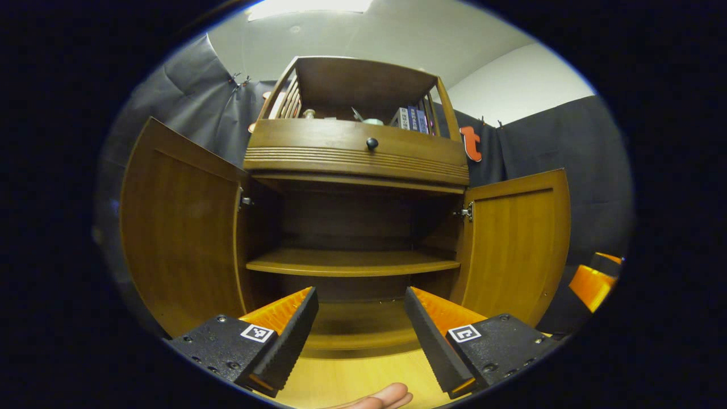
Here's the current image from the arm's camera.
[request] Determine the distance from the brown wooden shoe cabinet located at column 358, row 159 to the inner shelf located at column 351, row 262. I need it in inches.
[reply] Around 11.0 inches
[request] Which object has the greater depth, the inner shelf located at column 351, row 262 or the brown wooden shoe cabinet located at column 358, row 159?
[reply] The inner shelf
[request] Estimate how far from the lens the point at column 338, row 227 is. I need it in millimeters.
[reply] Around 654 millimeters
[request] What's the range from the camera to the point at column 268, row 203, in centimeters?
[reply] Around 46.8 centimeters
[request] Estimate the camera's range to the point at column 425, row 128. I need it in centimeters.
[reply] Around 61.4 centimeters
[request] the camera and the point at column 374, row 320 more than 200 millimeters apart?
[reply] Yes
